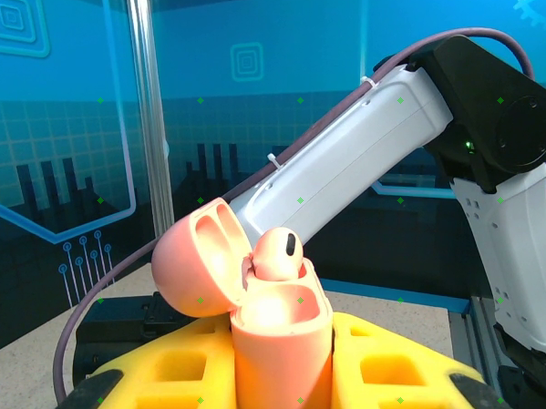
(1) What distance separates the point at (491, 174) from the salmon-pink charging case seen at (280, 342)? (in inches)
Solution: Around 11 inches.
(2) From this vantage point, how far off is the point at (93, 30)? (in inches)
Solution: Around 28 inches.
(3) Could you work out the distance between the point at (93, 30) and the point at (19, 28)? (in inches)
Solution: Around 6 inches.
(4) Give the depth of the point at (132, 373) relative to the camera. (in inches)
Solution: Around 3 inches.
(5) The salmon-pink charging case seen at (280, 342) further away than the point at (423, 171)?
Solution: No.
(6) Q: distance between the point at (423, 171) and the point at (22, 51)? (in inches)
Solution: Around 29 inches.
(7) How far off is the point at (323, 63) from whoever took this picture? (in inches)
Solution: Around 27 inches.
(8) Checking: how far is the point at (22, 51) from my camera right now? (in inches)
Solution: Around 24 inches.
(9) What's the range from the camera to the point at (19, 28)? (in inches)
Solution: Around 23 inches.
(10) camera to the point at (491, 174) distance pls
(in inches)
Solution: Around 11 inches.
